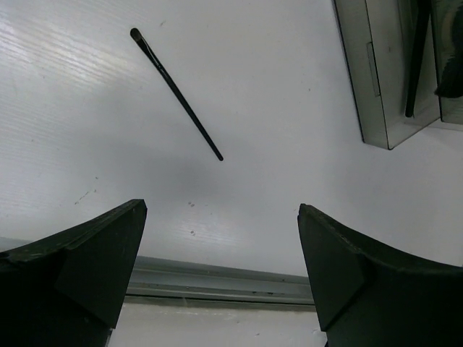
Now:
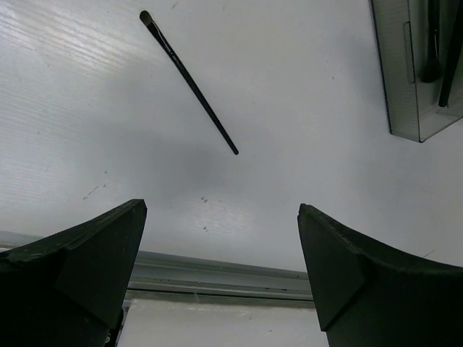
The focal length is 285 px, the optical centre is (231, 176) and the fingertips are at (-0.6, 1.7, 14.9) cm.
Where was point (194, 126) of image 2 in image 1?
[181, 134]
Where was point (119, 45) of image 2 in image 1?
[110, 59]
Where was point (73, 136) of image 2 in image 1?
[65, 143]
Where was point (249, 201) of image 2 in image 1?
[234, 206]
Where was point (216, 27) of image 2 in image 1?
[201, 43]
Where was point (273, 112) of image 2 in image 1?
[255, 121]
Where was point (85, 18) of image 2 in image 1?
[79, 34]
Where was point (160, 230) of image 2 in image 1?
[148, 234]
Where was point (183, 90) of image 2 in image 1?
[170, 100]
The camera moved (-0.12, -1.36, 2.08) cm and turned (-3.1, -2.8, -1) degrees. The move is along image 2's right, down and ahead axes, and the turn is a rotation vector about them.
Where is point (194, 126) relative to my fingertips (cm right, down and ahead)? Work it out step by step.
In image 1: (181, 134)
Lens distortion: small
With the camera's turn undone = (181, 134) rotated by (3.1, 2.8, 1) degrees = (196, 118)
Parallax in y = 118 − 126 = -8 px, too small to triangulate
Depth ≈ 31.8 cm
Right of the camera = (x − centre x) × depth / focal length = (194 − 231) × 31.8 / 285 = -4.1 cm
Down from the camera = (y − centre y) × depth / focal length = (126 − 176) × 31.8 / 285 = -5.6 cm
Offset = (right, down, depth) − fingertips = (-4.1, -5.6, 31.8) − (-0.6, 1.7, 14.9) = (-3.5, -7.3, 16.9) cm
Between the fingers? no
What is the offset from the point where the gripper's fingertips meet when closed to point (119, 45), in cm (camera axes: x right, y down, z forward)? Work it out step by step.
In image 1: (110, 59)
Lens distortion: small
With the camera's turn undone = (110, 59) rotated by (3.1, 2.8, 1) degrees = (126, 41)
Parallax in x = 126 − 119 = 7 px, too small to triangulate
Depth ≈ 26.9 cm
Right of the camera = (x − centre x) × depth / focal length = (119 − 231) × 26.9 / 285 = -10.6 cm
Down from the camera = (y − centre y) × depth / focal length = (45 − 176) × 26.9 / 285 = -12.4 cm
Offset = (right, down, depth) − fingertips = (-10.6, -12.4, 26.9) − (-0.6, 1.7, 14.9) = (-10.0, -14.1, 12.0) cm
Between the fingers? no
